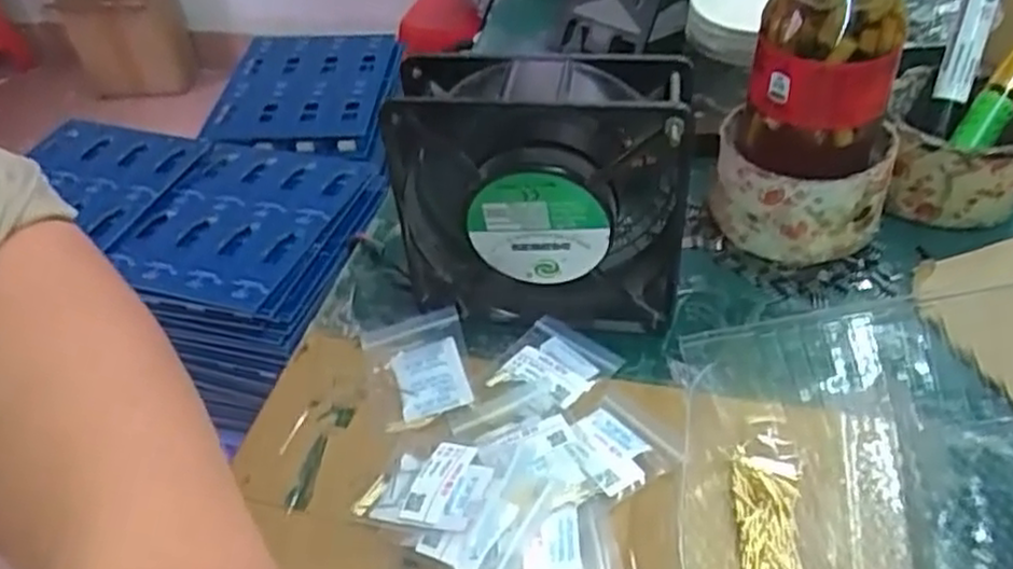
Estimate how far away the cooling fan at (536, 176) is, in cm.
33.5
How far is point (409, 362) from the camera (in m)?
0.341
